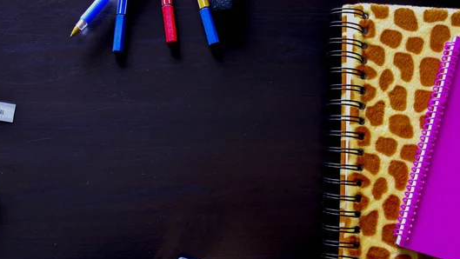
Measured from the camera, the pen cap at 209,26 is 0.59 m away.
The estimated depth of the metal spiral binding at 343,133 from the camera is 0.58 m.
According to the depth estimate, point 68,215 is 0.60 m from the camera.
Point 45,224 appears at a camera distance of 0.60 m.
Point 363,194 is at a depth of 0.58 m.
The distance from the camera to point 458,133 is 0.57 m.
